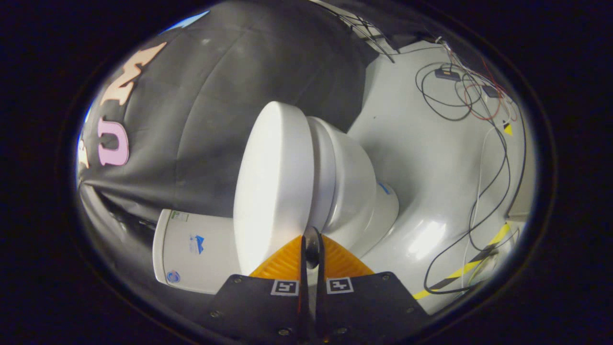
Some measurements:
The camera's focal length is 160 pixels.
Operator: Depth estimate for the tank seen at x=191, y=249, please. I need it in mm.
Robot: Estimated at 319 mm.
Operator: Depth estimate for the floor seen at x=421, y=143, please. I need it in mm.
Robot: Estimated at 462 mm.
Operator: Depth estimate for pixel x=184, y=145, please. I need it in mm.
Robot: Estimated at 494 mm.
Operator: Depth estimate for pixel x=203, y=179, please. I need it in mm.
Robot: Estimated at 630 mm.
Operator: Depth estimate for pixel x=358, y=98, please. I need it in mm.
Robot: Estimated at 684 mm.
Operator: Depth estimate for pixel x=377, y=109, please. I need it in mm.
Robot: Estimated at 657 mm.
